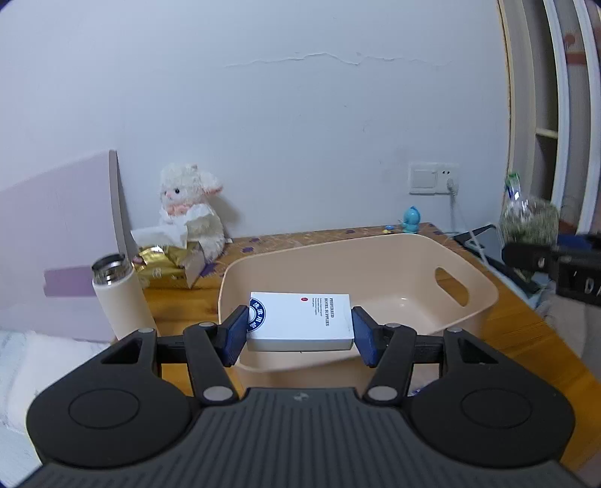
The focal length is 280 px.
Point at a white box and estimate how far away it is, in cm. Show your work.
Pixel: (300, 320)
Edge pixels: (300, 352), (301, 293)
Size in the image = √((301 - 300)² + (352 - 293)²) = 59 px
Physical size ≈ 3.3 cm
Distance from the camera = focal length · physical size / size in the image = 280 · 3.3 / 59 = 15.7 cm
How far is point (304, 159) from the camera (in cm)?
67.4
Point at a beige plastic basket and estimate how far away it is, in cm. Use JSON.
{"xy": [484, 296], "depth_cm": 27.4}
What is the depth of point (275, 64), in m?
0.568
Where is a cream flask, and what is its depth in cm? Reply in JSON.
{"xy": [122, 296], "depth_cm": 29.2}
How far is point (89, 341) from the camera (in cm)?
67.2
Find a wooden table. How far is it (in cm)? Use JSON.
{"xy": [526, 331], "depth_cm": 33.0}
